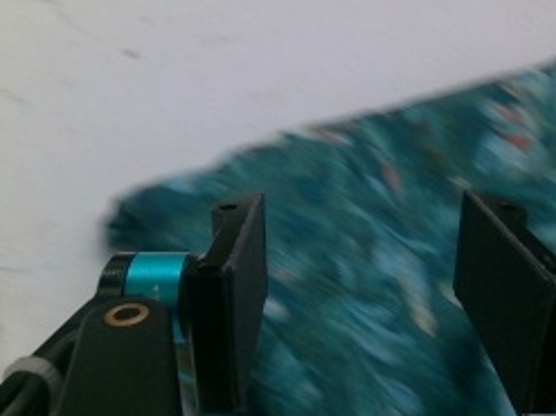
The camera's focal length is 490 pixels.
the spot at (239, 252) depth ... 8 cm
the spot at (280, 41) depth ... 28 cm
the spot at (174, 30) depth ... 28 cm
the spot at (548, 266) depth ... 7 cm
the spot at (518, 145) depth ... 24 cm
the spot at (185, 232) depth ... 18 cm
